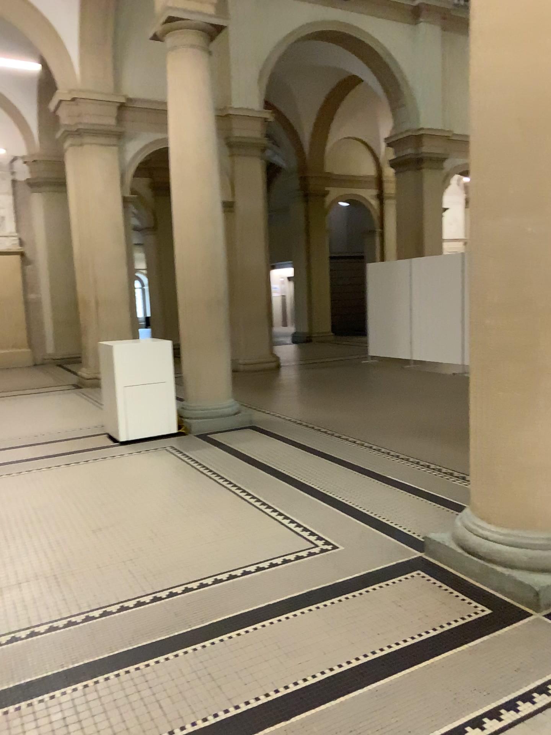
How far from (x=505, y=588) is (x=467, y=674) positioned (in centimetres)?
64

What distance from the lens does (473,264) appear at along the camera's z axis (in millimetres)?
2828

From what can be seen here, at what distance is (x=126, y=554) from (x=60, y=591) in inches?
18.2

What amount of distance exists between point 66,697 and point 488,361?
87.8 inches

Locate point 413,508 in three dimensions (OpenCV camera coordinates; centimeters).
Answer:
(87, 91, 392)

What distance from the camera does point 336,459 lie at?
4992 millimetres

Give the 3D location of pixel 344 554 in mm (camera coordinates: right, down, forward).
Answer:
(367, 1022, 3318)

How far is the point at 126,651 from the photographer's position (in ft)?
8.23

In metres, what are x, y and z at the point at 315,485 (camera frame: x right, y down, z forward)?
(0.28, 0.87, 4.47)

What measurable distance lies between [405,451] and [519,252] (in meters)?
2.50

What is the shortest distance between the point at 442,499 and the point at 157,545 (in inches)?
72.5

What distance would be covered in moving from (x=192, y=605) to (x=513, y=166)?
2.46 meters

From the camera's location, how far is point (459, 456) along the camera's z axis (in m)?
4.68

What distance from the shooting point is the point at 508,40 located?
8.71 ft

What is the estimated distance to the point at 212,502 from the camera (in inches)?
167

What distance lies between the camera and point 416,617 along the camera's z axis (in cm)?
265

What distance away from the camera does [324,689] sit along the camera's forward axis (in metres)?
2.21

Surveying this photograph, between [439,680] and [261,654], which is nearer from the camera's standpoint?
[439,680]

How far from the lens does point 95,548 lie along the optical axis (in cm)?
355
